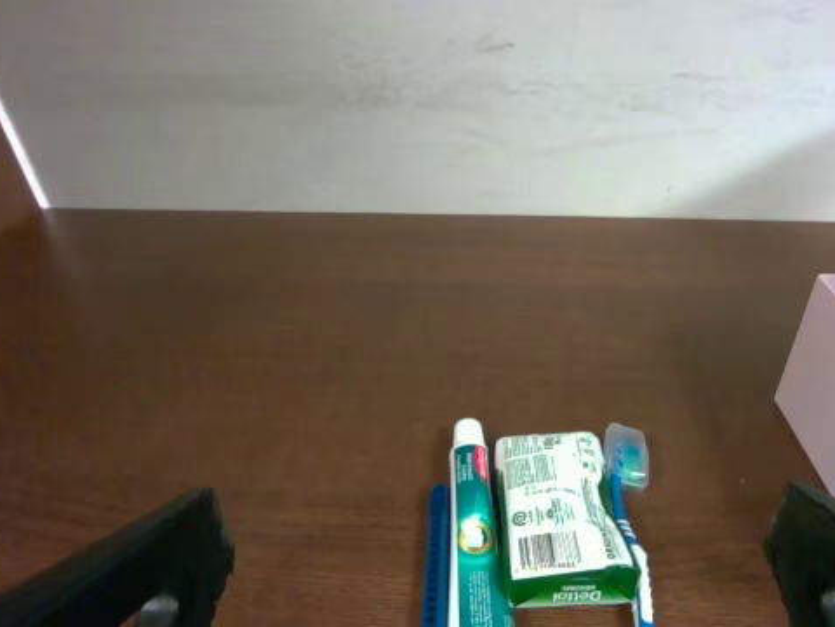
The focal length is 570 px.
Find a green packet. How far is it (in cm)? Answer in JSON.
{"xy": [569, 566], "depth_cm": 23.4}
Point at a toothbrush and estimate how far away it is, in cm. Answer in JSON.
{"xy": [625, 441], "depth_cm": 32.0}
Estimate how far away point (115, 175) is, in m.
0.615
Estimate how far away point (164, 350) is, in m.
0.413
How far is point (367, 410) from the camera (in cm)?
36.2
